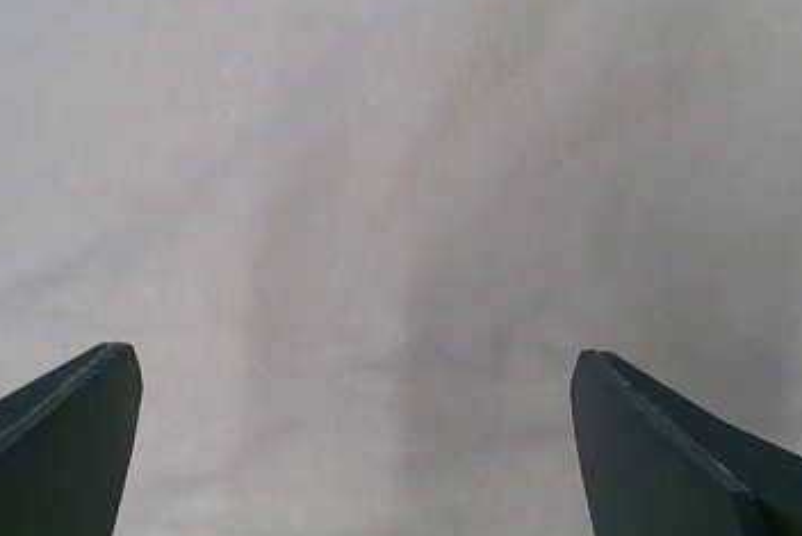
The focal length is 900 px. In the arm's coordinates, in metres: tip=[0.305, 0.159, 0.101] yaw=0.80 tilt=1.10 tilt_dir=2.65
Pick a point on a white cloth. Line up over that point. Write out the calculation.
White cloth: at (374, 69)
Going straight down, the gripper lands at: (517, 387)
Error right in the image ≈ -0.038 m
Error up in the image ≈ 0.088 m
Image right, in the arm's axes = (cos(yaw), sin(yaw)) = (cos(0.80), sin(0.80)) = (0.697, 0.717)
Image up, in the arm's axes = (-sin(yaw), cos(yaw)) = (-0.717, 0.697)
Move = error right × image right + error up × image up = -0.038 × (0.697, 0.717) + 0.088 × (-0.717, 0.697) = (-0.090, 0.034) m
Target = tip + move = (0.305, 0.159) + (-0.090, 0.034) = (0.215, 0.193) m
Length of the move = √((-0.090)² + 0.034²) = 0.096 m
Lined up to begin with (within 0.02 m)? 0.096 ≥ 0.02, so no
